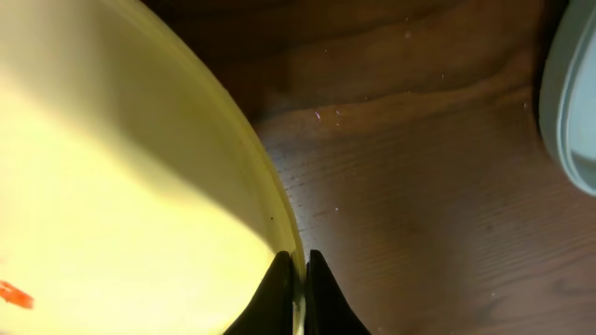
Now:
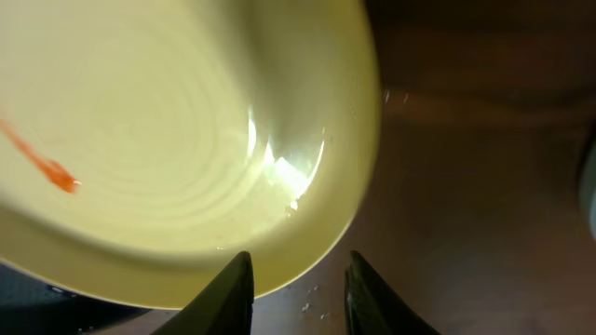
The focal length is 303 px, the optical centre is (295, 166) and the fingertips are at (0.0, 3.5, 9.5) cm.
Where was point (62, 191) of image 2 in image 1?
[21, 308]
